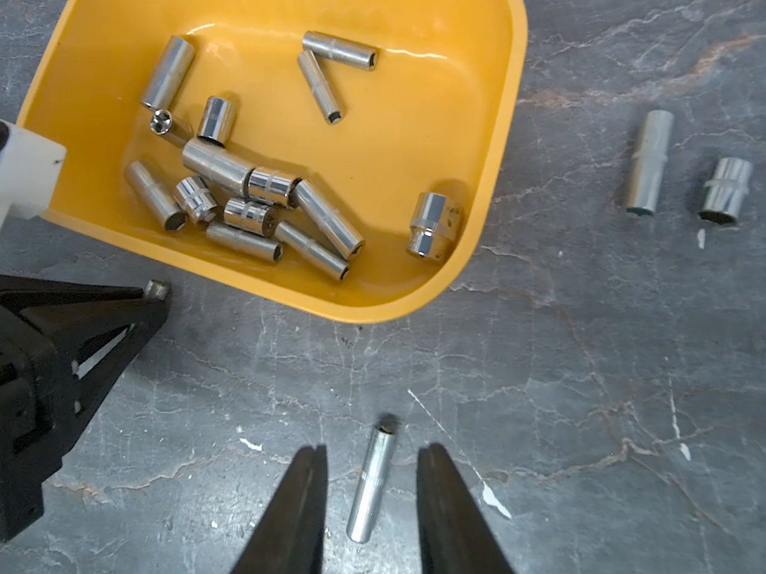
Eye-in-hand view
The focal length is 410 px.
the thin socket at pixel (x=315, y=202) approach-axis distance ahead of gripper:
0.144 meters
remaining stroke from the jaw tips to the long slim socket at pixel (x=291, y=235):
0.138 meters
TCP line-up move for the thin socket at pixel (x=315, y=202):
0.032 meters left, then 0.003 meters up
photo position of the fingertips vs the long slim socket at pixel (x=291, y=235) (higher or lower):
lower
